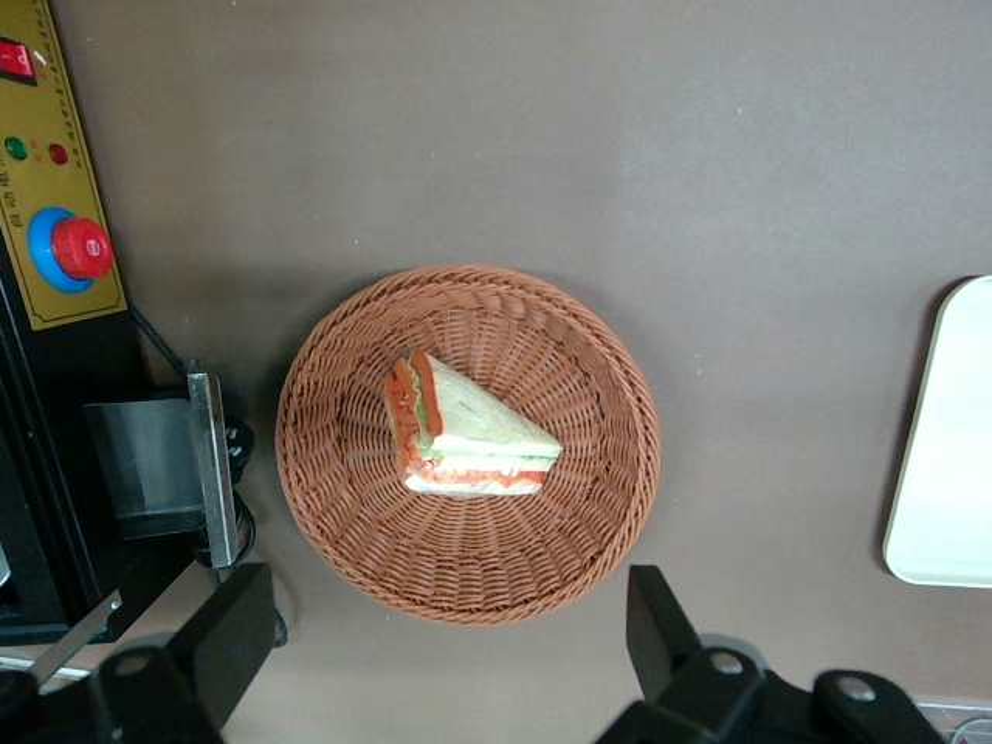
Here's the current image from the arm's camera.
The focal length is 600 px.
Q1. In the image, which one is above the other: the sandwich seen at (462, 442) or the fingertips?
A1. the sandwich seen at (462, 442)

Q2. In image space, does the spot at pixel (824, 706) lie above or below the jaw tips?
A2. below

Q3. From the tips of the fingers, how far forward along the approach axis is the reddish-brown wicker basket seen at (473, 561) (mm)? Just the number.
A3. 337

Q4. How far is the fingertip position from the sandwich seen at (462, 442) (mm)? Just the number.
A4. 220

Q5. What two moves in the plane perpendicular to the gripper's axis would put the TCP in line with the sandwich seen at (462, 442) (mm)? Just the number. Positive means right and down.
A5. (-11, 24)

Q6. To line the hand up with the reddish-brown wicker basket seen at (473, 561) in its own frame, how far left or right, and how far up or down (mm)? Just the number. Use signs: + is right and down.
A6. (-9, 164)

